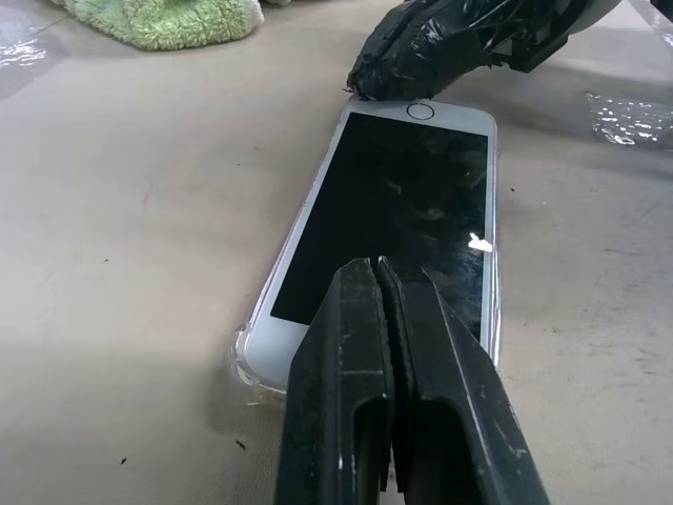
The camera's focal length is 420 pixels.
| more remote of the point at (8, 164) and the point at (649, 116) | the point at (649, 116) |
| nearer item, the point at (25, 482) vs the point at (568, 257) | the point at (25, 482) |
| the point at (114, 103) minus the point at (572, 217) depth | 0.034 m |
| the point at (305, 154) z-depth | 0.152 m |
